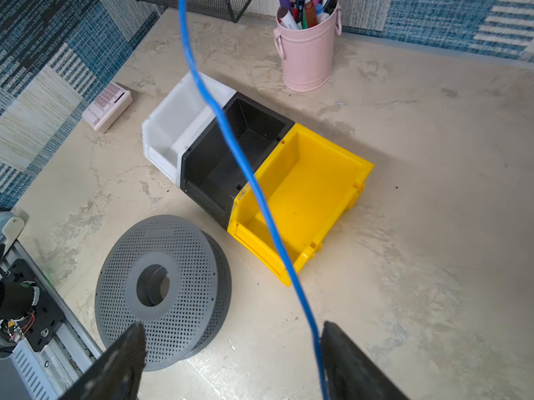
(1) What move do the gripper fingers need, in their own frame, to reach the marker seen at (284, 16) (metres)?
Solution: About 0.083 m to the right, 0.166 m up and 0.378 m forward.
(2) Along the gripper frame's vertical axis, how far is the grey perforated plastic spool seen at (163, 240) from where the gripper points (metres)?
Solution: In the end effector's frame, the vertical correction needed to align with the grey perforated plastic spool seen at (163, 240) is 0.119 m down.
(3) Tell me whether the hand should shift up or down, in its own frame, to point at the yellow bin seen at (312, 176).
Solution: To aim directly at the yellow bin seen at (312, 176), the end effector must shift, in its own frame, down.
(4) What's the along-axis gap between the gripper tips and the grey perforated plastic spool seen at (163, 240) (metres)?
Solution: 0.237 m.
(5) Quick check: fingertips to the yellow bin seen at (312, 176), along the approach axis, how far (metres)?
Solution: Roughly 0.309 m.
